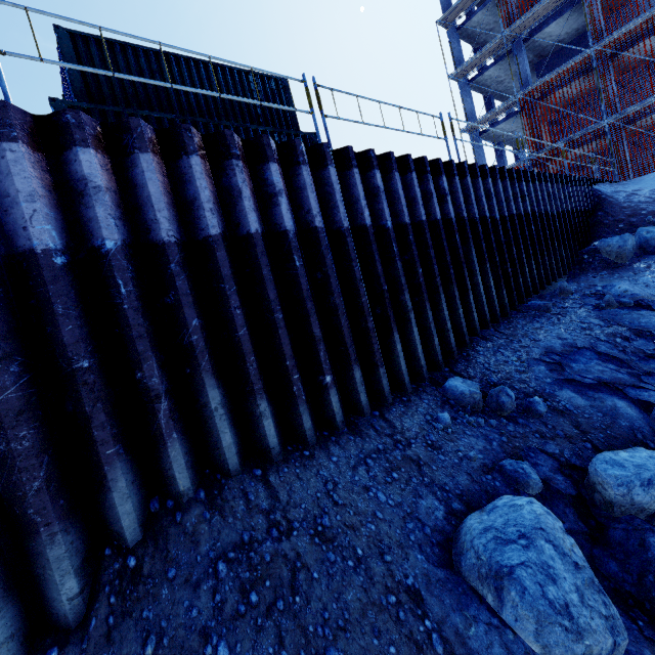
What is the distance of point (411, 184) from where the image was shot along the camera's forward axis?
5996mm

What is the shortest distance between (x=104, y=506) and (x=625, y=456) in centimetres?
554

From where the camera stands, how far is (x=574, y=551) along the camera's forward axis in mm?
2789

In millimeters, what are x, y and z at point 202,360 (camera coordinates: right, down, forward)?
(-1314, 349, 3434)

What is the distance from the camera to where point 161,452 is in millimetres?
3170

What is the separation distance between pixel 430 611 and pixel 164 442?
2.87 meters

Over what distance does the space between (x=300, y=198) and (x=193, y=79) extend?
749cm

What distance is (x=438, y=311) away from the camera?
20.2ft

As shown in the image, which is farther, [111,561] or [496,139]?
[496,139]

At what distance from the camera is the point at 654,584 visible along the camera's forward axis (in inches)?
125

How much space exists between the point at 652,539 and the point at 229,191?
5849 millimetres

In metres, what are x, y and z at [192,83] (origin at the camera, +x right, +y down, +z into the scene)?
(-3.69, -6.70, 8.98)

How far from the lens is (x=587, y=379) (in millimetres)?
5508

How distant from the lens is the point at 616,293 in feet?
26.0

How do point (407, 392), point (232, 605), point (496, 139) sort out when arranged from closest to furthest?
point (232, 605) → point (407, 392) → point (496, 139)

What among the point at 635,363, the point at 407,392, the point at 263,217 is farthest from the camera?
the point at 635,363

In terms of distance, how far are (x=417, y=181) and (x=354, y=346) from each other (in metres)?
3.43

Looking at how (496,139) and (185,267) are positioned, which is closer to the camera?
(185,267)

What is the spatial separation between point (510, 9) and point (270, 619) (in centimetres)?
3346

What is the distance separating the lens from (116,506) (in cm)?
288

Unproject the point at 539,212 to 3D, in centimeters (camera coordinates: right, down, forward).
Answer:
(626, -339, 966)

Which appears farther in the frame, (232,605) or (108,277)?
(108,277)

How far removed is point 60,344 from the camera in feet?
9.13
